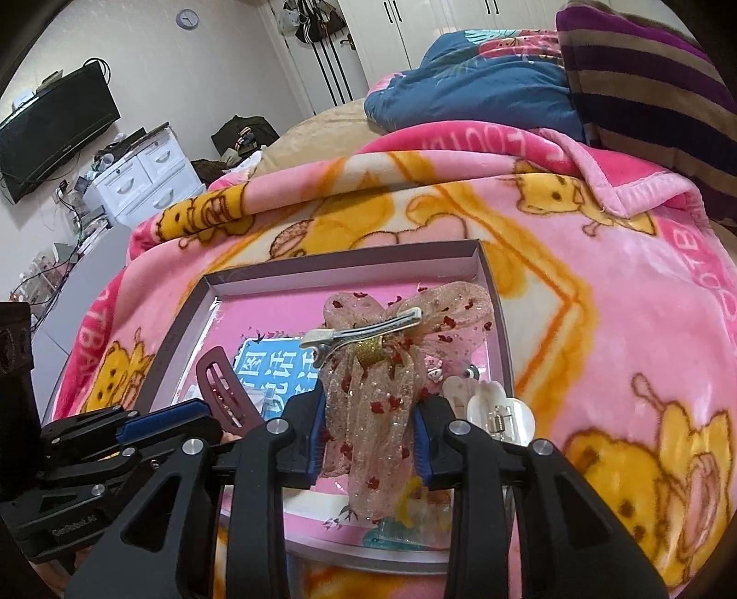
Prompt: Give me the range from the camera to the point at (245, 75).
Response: about 1.768 meters

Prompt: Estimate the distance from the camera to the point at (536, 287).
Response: about 0.210 meters

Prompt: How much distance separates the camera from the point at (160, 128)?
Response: about 0.942 meters

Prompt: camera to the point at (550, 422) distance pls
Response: about 0.142 meters

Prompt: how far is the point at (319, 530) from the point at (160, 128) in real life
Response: about 1.671 meters

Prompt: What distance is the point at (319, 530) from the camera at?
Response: about 0.132 meters

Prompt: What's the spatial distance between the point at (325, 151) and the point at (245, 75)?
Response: about 2.267 meters

